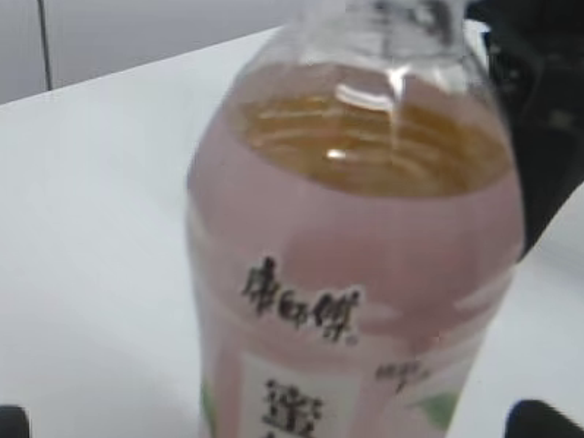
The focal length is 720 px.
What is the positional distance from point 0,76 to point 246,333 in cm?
52.2

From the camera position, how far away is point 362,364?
115 mm

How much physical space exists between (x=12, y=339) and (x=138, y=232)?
9.0 cm

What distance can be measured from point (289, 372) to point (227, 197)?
0.103 ft

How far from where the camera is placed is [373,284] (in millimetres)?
107

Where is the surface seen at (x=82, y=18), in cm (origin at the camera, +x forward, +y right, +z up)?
(59.7, -17.4, 16.6)

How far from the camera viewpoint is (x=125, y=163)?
1.353 ft

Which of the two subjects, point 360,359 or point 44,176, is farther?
point 44,176

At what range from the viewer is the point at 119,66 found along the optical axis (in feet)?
2.065

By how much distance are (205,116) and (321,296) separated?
0.380 m

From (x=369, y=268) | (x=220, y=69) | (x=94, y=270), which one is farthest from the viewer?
(x=220, y=69)

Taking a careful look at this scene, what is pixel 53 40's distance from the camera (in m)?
0.588

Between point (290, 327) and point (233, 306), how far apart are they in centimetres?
1.1

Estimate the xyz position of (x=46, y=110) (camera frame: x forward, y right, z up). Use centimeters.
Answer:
(45.5, -15.7, 6.9)

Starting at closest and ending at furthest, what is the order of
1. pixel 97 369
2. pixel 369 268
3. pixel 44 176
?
pixel 369 268 → pixel 97 369 → pixel 44 176

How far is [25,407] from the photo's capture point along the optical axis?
26.1 centimetres

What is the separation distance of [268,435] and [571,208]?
1.126 ft

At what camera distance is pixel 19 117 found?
0.443 metres

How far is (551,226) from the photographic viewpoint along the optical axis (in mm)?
412

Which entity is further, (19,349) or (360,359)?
(19,349)

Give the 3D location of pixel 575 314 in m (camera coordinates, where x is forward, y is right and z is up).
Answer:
(0.350, 0.134, -0.045)

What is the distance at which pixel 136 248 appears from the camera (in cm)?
34.9

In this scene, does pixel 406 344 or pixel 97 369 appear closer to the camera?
pixel 406 344
